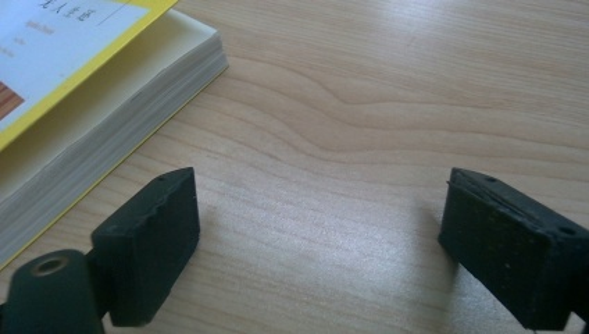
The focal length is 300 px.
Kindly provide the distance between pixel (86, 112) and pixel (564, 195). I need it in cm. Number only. 16.8
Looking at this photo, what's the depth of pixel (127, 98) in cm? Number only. 10.3
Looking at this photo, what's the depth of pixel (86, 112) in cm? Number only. 10.0
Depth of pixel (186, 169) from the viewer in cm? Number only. 8.5
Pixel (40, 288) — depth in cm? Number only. 5.0
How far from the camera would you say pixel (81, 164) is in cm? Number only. 10.1
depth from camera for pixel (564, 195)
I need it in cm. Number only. 10.6
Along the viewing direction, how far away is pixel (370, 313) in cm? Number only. 9.0
